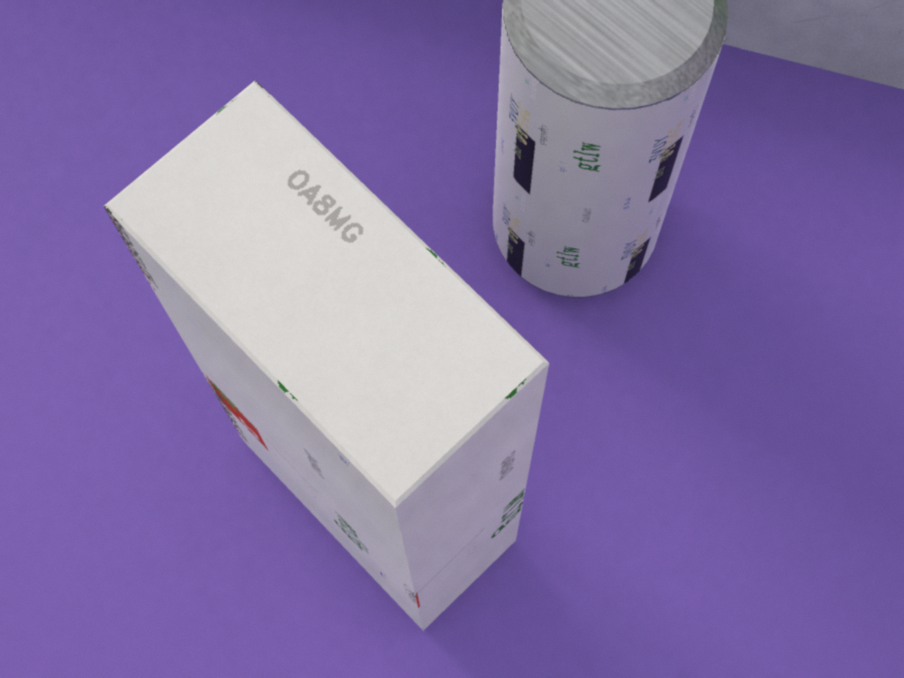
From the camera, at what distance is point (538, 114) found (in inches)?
13.46

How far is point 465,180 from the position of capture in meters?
0.462

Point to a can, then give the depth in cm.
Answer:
(595, 131), 33.7 cm

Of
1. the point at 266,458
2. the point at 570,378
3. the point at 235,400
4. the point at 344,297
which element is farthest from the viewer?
the point at 570,378

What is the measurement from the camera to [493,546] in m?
0.392

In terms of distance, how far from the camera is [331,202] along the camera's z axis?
266 millimetres

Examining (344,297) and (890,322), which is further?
(890,322)

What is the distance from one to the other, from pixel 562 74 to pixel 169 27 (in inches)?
8.00

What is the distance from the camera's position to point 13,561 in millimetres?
423

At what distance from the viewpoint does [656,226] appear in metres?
0.416

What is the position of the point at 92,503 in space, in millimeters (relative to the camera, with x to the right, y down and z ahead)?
(-109, 50, 429)

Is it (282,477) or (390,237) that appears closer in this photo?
(390,237)

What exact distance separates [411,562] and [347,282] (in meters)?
0.075

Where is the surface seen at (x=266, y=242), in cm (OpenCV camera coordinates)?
(-3.5, -1.8, 26.3)

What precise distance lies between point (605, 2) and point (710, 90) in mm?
151

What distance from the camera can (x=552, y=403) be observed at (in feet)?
1.436

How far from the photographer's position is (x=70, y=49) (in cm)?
47.9

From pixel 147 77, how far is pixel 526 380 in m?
0.267
